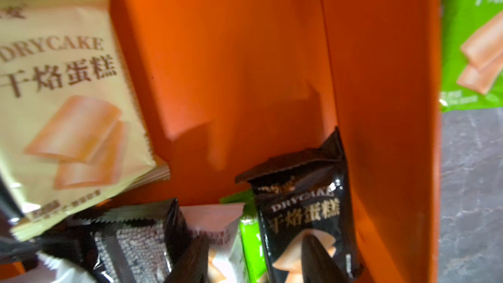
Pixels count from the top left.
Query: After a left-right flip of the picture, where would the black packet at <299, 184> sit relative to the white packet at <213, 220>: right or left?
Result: left
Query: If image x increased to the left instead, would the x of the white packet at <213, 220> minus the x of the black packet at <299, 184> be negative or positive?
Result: positive
